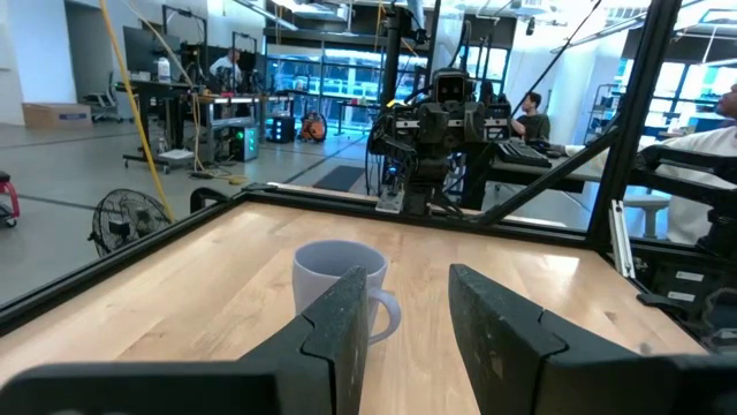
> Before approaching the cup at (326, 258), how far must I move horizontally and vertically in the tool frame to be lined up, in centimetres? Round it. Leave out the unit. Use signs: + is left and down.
+6, +12
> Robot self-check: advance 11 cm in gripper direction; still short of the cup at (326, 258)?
yes
